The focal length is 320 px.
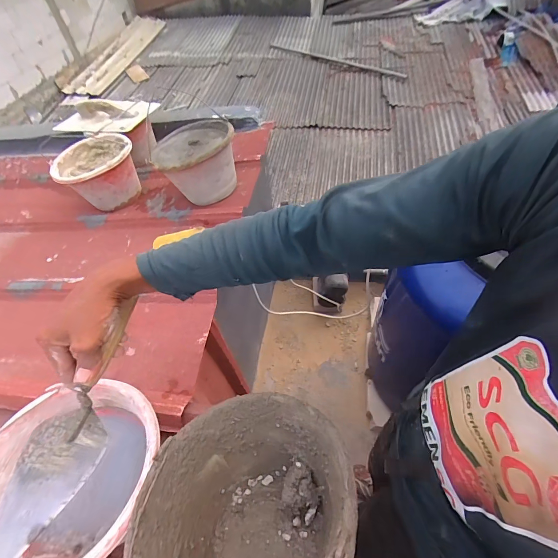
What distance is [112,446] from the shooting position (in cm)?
50.7

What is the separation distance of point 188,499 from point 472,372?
39.1 centimetres

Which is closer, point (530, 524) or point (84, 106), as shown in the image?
point (530, 524)

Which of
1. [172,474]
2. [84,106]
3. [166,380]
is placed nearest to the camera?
[172,474]

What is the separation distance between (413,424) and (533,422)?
304mm

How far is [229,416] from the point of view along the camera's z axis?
455mm

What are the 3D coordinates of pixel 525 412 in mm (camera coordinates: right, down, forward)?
(180, 97, 225)

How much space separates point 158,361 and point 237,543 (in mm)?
348

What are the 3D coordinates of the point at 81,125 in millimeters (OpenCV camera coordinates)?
(-692, -540, 1134)

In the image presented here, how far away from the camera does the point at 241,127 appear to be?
1177mm

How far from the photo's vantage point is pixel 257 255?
1.191ft

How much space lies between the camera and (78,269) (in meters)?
0.870

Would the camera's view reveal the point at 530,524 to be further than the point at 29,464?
No

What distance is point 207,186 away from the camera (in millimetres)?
869

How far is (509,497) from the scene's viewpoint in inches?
9.74

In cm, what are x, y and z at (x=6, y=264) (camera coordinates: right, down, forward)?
(-78.0, -4.1, 92.6)

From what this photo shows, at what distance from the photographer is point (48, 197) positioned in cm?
113.4

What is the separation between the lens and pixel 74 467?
0.372m

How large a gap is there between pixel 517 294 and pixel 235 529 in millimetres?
476

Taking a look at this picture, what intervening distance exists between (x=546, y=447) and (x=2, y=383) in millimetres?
891

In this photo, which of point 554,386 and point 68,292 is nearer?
point 554,386

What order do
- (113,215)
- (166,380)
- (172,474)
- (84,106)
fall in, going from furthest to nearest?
1. (84,106)
2. (113,215)
3. (166,380)
4. (172,474)

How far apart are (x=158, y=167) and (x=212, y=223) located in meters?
0.196
